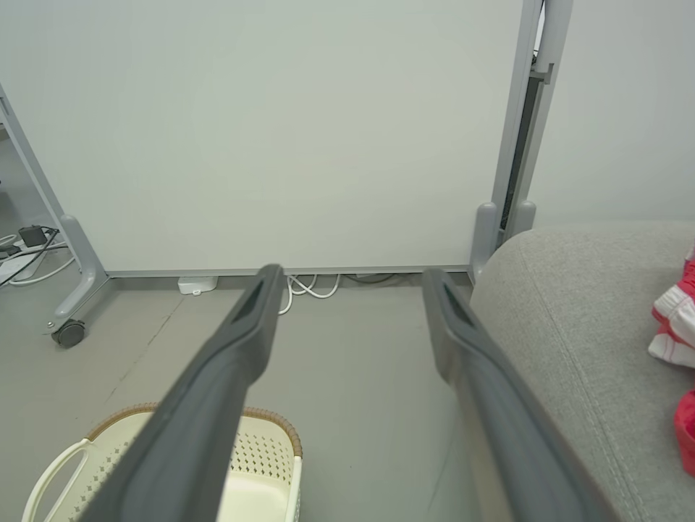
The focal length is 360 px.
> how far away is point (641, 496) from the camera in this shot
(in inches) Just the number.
7.9
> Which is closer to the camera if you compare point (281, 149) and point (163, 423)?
point (163, 423)
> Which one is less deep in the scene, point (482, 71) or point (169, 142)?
point (482, 71)
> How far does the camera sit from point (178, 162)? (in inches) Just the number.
28.8
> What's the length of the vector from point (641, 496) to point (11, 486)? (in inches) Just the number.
33.4
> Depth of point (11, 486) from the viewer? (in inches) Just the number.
22.0
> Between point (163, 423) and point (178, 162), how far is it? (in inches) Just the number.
30.6
